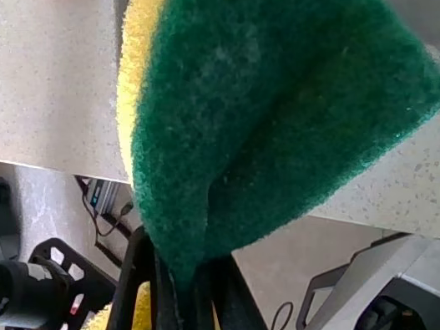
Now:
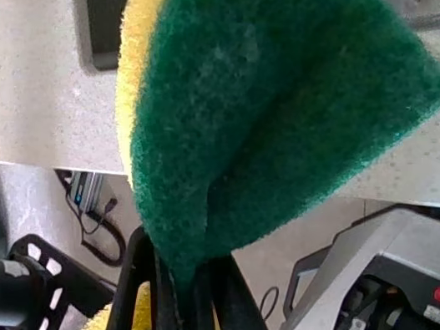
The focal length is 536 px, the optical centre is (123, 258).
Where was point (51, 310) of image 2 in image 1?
[71, 315]
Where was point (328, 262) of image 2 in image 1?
[344, 281]
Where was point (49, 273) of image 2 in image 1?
[72, 278]
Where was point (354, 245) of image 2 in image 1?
[372, 265]
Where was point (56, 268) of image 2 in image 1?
[78, 274]
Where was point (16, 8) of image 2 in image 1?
[55, 16]
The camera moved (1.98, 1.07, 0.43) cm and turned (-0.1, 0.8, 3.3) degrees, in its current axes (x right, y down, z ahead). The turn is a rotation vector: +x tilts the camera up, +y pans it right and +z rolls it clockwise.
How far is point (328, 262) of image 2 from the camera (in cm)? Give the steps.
In image 1: (344, 281)
Lens distortion: small
Without the rotation = (344, 281) rotated by (0.1, -0.8, -3.3) degrees = (336, 267)
Shift in x = 336 - 328 = 8 px, too small to triangulate
Estimated depth ≈ 109.8 cm
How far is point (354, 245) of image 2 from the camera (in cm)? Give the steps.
In image 1: (372, 265)
Lens distortion: small
Without the rotation = (372, 265) rotated by (0.1, -0.8, -3.3) degrees = (363, 250)
Shift in x = 363 - 354 = 9 px, too small to triangulate
Estimated depth ≈ 103.6 cm
